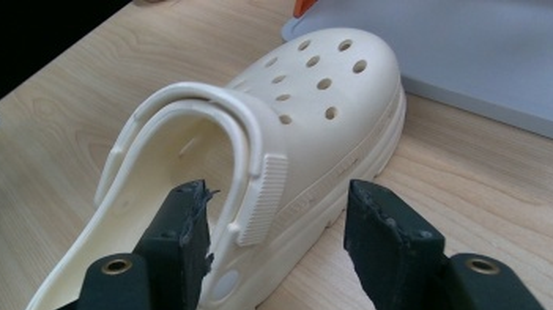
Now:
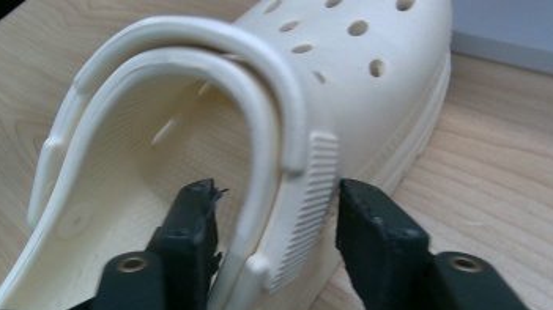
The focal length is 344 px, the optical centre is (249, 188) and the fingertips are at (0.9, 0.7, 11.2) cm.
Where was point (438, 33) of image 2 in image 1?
[381, 89]
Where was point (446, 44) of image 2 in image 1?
[394, 95]
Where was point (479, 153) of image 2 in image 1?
[424, 175]
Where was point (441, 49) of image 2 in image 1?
[386, 100]
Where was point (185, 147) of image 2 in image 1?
[203, 158]
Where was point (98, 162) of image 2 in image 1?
[143, 165]
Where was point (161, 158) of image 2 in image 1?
[185, 165]
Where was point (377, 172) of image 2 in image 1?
[337, 183]
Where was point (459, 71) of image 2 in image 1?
[420, 111]
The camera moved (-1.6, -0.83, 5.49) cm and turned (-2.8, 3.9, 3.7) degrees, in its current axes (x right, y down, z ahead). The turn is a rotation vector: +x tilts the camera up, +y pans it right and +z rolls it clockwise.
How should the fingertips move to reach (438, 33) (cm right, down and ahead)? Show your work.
Match in image 1: (381, 89)
Lens distortion: small
With the camera's turn undone = (381, 89) rotated by (2.8, -3.9, -3.7) degrees = (350, 65)
Shift in x = 350 - 438 = -88 px
Pixels from centre = 350 - 249 = 101 px
Depth = (focal length · move right - pixels from centre · move ahead) / shift = (344 · (-1.6) - 101 · 5.49) / (-88) = (-550.4 - 554.49) / (-88) = -1104.89 / (-88) = 12.6 cm
Right of the camera = (x - centre x) · depth / focal length = (438 - 249) · 12.6 / 344 = 6.9 cm
Down from the camera = (y - centre y) · depth / focal length = (33 - 188) · 12.6 / 344 = -5.7 cm
From the fingertips = (right, down, depth) - fingertips = (6.9, -5.7, 12.6) - (0.9, 0.7, 11.2) = (6.0, -6.4, 1.4) cm
Would the fingertips close on that exact spot? no
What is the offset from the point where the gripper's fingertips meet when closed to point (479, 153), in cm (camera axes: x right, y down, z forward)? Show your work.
Match in image 1: (424, 175)
Lens distortion: small
With the camera's turn undone = (424, 175) rotated by (2.8, -3.9, -3.7) degrees = (394, 149)
Shift in x = 394 - 479 = -85 px
Pixels from centre = 394 - 249 = 145 px
Depth = (focal length · move right - pixels from centre · move ahead) / shift = (344 · (-1.6) - 145 · 5.49) / (-85) = (-550.4 - 796.05) / (-85) = -1346.45 / (-85) = 15.8 cm
Right of the camera = (x - centre x) · depth / focal length = (479 - 249) · 15.8 / 344 = 10.6 cm
Down from the camera = (y - centre y) · depth / focal length = (153 - 188) · 15.8 / 344 = -1.6 cm
From the fingertips = (right, down, depth) - fingertips = (10.6, -1.6, 15.8) - (0.9, 0.7, 11.2) = (9.7, -2.3, 4.6) cm
Would the fingertips close on that exact spot? no
